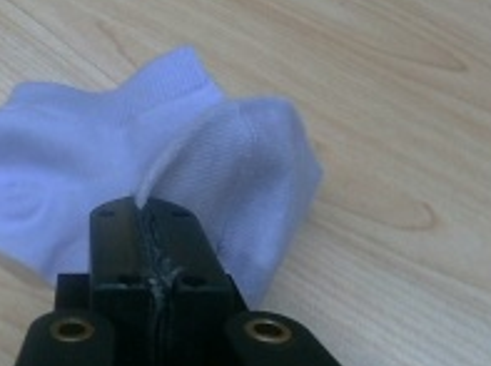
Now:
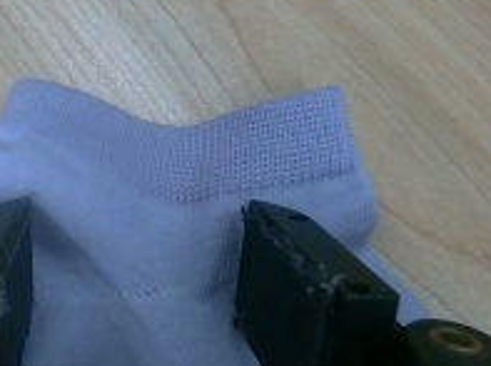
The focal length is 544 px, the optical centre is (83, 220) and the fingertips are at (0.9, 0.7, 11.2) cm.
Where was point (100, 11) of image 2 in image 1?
[48, 69]
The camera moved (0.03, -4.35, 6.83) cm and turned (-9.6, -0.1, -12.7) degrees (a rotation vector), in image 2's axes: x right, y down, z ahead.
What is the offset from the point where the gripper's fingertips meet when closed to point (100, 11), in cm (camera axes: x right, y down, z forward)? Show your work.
Same point in image 1: (48, 69)
Lens distortion: small
With the camera's turn undone = (48, 69) rotated by (9.6, 0.1, 12.7) degrees = (93, -39)
Disparity in y = -39 - 11 = -50 px
Pixels from centre = -39 - 220 = -259 px
Depth = (focal length * move down - pixels from centre * move ahead) / disparity = (544 * (-4.35) - (-259) * 6.83) / (-50) = (-2366.4 - (-1768.97)) / (-50) = -597.43 / (-50) = 11.9 cm
Right of the camera = (x - centre x) * depth / focal length = (100 - 83) * 11.9 / 544 = 0.4 cm
Down from the camera = (y - centre y) * depth / focal length = (11 - 220) * 11.9 / 544 = -4.6 cm
Offset = (right, down, depth) - fingertips = (0.4, -4.6, 11.9) - (0.9, 0.7, 11.2) = (-0.5, -5.3, 0.7) cm
Between the fingers? no
